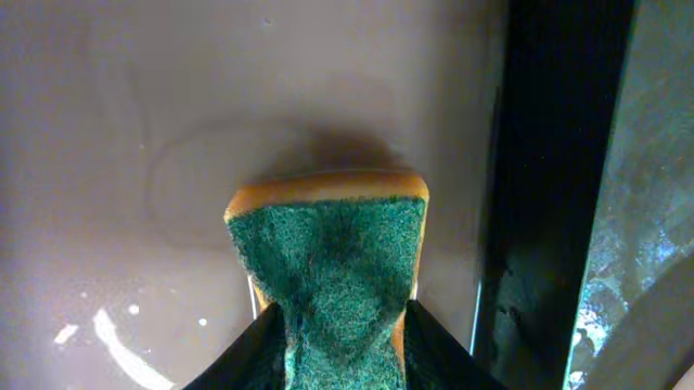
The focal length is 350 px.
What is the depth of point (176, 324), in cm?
12.3
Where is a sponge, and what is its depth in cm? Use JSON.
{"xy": [326, 228], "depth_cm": 9.0}
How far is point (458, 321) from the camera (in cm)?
12.3
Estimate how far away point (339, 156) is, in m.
0.110
